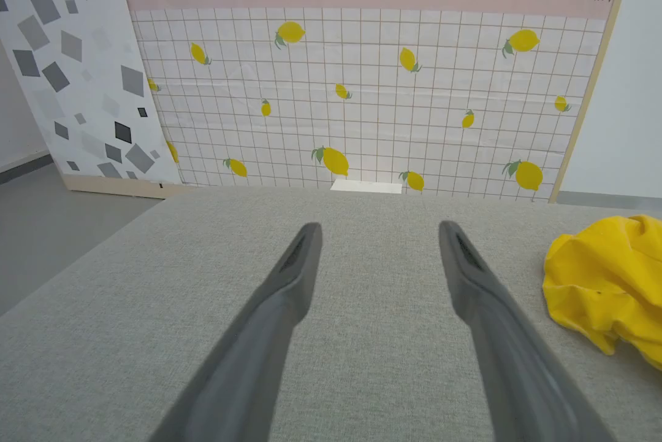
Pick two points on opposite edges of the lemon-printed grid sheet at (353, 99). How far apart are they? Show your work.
Actual span: about 119.4 cm
Edge pixels: (158, 90), (579, 110)
Span in pixels = sqrt((579 - 158)^2 + (110 - 90)^2) = 421 px
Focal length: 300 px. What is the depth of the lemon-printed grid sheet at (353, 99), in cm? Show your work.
Distance from the camera = focal length * actual span / span in pixels = 300 * 119.4 / 421 = 85.1 cm
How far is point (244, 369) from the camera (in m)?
0.058
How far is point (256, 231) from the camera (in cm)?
33.4
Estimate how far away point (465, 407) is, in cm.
17.6
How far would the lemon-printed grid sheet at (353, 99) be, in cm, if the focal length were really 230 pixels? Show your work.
Distance from the camera = focal length * actual span / span in pixels = 230 * 119.4 / 421 = 65.2 cm
